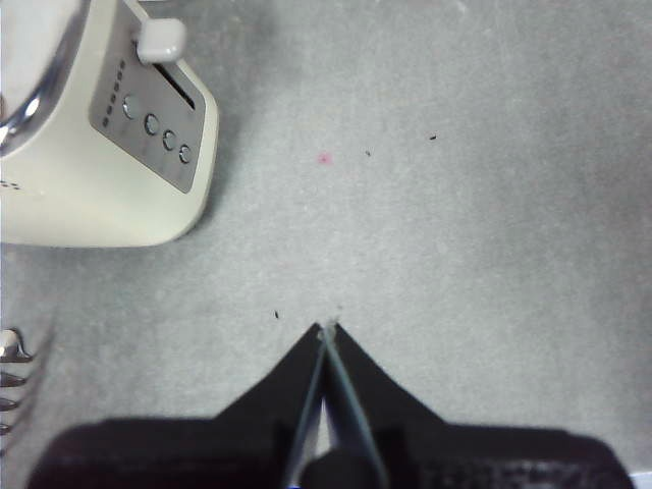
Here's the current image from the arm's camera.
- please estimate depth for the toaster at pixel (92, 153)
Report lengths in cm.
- That's 25.6 cm.
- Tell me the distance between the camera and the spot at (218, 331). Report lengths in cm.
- It's about 35.9 cm away.
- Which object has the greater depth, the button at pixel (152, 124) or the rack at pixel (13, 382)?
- The rack, by depth.
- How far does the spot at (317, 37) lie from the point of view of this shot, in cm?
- Roughly 41.6 cm.
